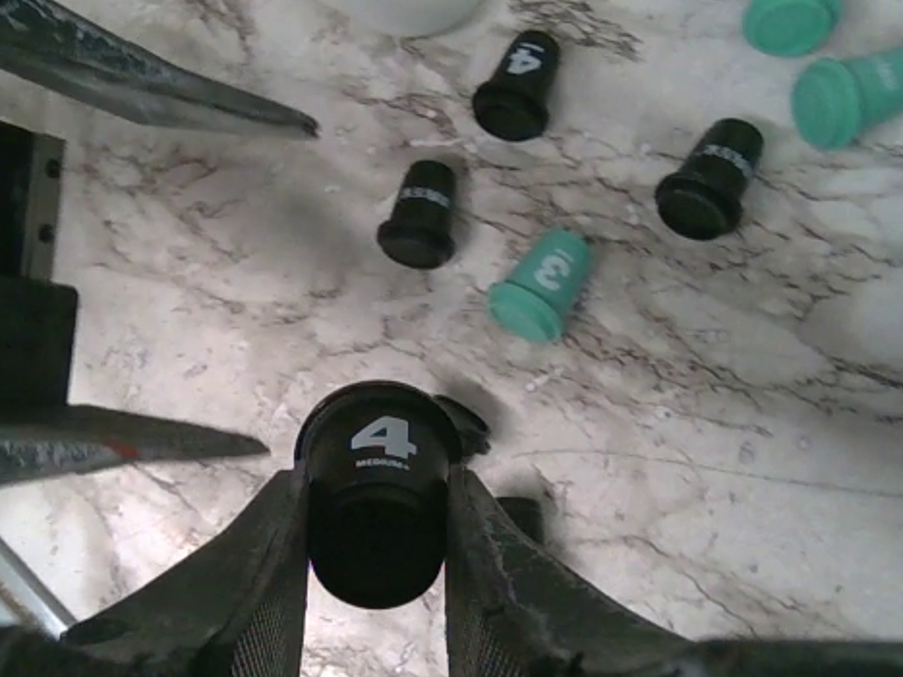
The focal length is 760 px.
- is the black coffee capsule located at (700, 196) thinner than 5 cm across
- yes
